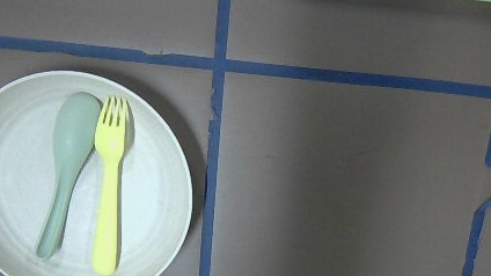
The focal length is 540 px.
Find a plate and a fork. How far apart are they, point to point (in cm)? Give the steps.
Plate: pixel (8, 194), depth ≈ 47.5 cm
Fork: pixel (109, 200), depth ≈ 46.1 cm
Offset in the image plane ≈ 9.3 cm
Depth offset = 47.5 - 46.1 = 1.4 cm
Total distance = √(offset in the image plane² + depth offset²) = √(9.3² + 1.4²) = 9.4 cm
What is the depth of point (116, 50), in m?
0.445
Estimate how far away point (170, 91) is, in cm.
45.4
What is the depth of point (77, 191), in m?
0.477
